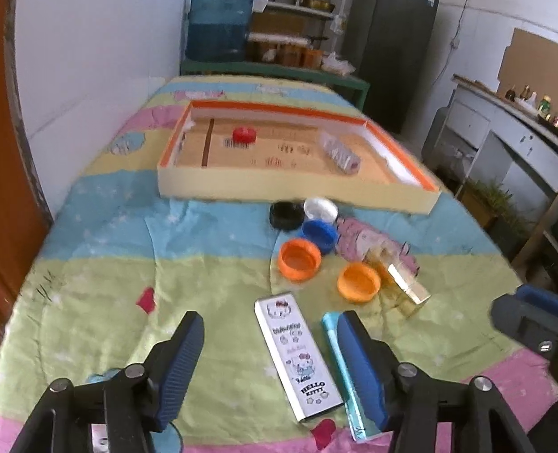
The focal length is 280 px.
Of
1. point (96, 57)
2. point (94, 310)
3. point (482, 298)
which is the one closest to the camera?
point (94, 310)

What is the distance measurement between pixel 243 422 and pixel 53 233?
8.44 inches

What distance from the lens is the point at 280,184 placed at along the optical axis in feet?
0.794

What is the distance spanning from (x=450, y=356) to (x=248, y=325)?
149 millimetres

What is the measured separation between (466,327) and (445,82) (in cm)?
240.4

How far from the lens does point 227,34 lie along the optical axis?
905mm

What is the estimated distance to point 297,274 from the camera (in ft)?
0.611

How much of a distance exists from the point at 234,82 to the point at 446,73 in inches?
81.33

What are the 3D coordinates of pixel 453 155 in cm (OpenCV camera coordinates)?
(105.2, -44.7, 138.2)

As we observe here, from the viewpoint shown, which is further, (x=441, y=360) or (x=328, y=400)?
(x=441, y=360)

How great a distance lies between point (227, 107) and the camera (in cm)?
39.8

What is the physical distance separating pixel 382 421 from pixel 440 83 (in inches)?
101.07

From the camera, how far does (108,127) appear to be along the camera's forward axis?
1.067ft

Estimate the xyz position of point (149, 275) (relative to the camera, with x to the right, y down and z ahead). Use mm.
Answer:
(-88, 33, 170)

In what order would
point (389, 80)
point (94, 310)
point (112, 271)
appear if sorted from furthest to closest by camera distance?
point (389, 80) → point (112, 271) → point (94, 310)

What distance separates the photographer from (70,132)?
222mm

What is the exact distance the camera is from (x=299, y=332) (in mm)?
149

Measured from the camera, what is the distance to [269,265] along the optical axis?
7.80 inches

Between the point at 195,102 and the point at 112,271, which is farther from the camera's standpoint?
the point at 195,102

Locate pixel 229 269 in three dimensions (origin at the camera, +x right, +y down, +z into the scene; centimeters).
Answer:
(-3.4, 3.0, 18.7)

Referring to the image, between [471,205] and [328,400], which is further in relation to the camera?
[471,205]

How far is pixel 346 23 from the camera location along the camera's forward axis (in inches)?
67.74

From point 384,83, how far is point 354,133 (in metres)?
1.941
